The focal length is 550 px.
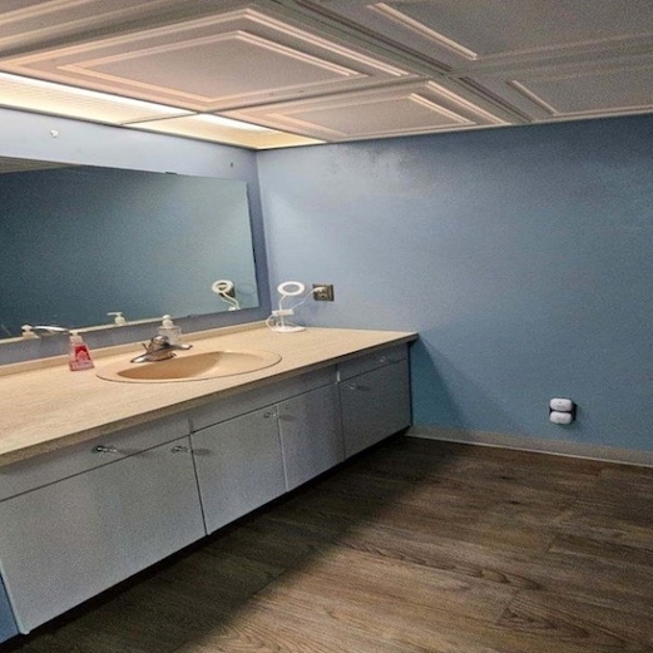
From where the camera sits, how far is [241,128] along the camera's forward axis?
3.05 metres

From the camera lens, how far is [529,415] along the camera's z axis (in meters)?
3.07

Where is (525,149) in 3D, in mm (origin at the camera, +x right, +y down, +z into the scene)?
(1046, -928, 2805)

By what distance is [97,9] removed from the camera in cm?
123

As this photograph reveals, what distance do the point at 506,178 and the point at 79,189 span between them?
2108 mm

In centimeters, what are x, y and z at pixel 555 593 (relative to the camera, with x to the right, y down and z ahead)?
(81, 94, 195)

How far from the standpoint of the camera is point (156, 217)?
2.82m

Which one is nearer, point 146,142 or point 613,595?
point 613,595

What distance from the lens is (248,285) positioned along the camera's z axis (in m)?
3.40

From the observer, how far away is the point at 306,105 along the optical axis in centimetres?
217

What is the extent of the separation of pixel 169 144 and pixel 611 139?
2230mm

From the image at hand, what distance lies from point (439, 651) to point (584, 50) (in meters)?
1.86

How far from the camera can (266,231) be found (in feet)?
11.6

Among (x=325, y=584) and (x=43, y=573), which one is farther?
(x=325, y=584)

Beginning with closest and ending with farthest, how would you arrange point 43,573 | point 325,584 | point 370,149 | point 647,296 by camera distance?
point 43,573 < point 325,584 < point 647,296 < point 370,149

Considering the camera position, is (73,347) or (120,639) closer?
(120,639)

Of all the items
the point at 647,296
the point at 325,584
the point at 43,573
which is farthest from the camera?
the point at 647,296

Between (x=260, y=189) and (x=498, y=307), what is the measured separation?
1642 millimetres

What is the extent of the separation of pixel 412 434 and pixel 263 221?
165cm

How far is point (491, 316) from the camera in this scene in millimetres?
3057

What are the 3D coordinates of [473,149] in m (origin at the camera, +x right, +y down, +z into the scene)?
(0.80, -0.96, 2.93)

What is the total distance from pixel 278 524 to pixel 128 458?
97 cm

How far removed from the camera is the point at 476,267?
3041 millimetres
